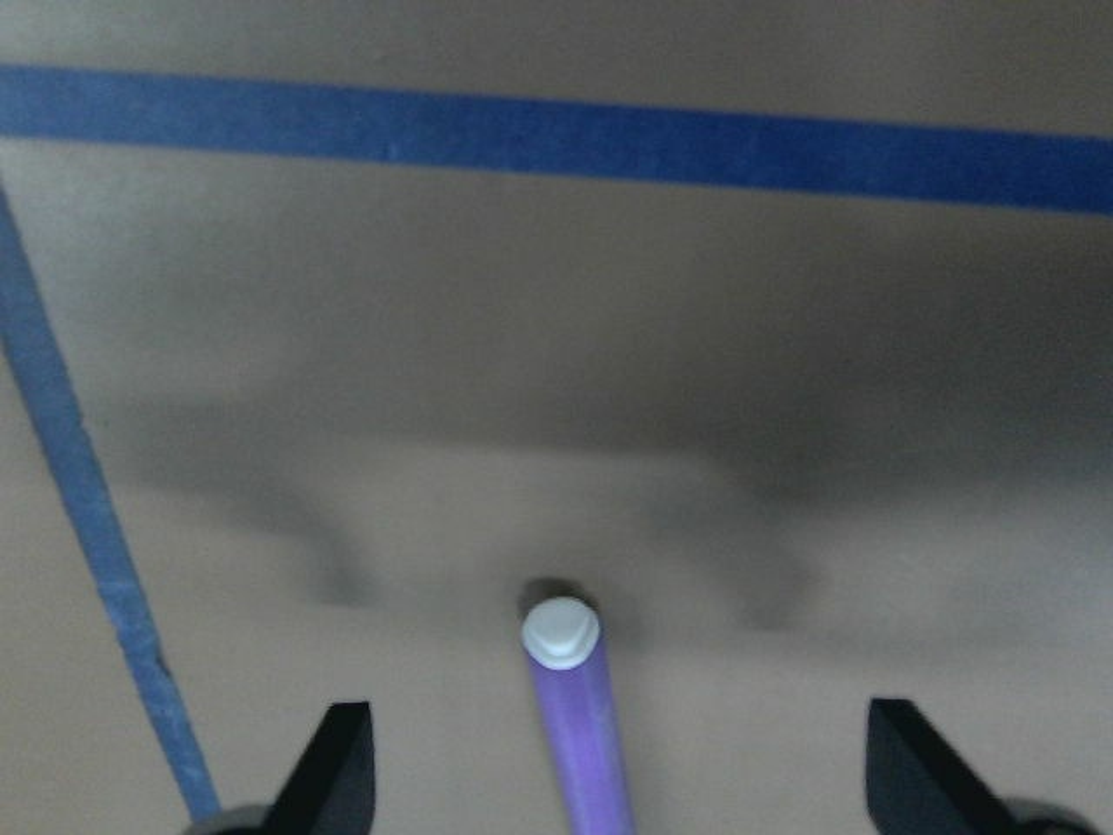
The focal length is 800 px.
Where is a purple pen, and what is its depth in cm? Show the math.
Pixel: (576, 724)
Opposite edges: (543, 723), (614, 712)
Apparent size = √((614 − 543)² + (723 − 712)²) = 72 px
Real size ≈ 1.5 cm
Distance = focal length × real size / apparent size = 800 × 1.5 / 72 = 16.7 cm
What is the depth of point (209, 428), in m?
0.14
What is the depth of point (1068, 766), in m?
0.18
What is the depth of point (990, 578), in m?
0.15
